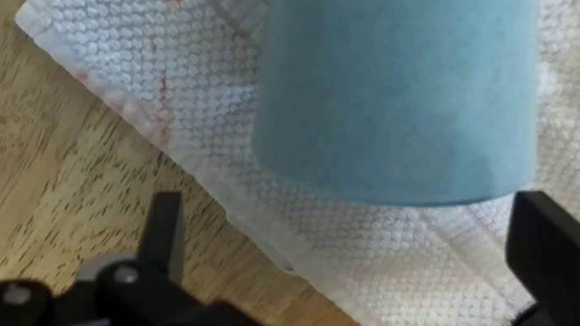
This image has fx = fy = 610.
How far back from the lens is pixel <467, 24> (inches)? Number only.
6.3
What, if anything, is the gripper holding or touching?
The gripper doesn't appear to be holding or touching anything.
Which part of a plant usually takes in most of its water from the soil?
The roots usually take in most of a plant's water.
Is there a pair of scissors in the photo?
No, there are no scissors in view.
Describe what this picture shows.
A blue, cup-like object is on a white textured cloth with faint reddish stains, over a wooden surface, with dark gripper parts at the lower edges.
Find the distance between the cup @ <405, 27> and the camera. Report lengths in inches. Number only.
6.2
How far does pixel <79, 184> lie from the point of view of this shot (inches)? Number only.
10.3
